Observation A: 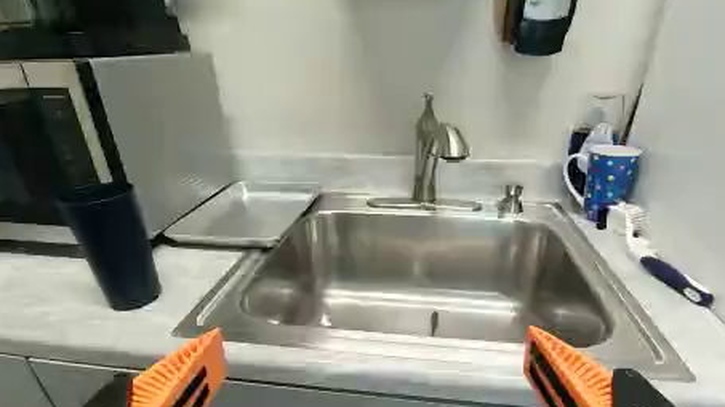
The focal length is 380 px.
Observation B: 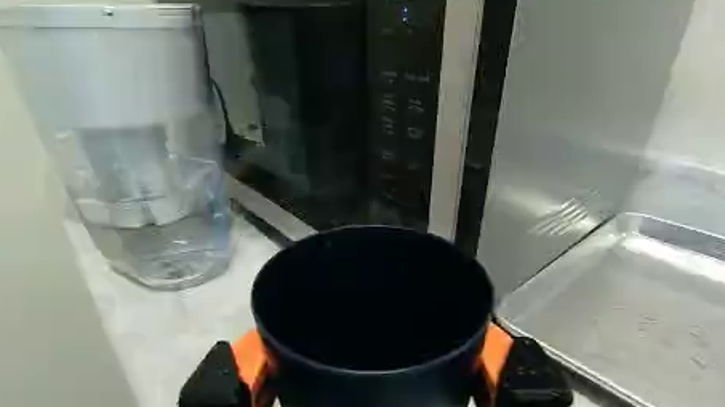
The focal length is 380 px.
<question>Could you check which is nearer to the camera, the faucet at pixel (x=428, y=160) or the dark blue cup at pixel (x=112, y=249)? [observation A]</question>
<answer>Should be the dark blue cup.</answer>
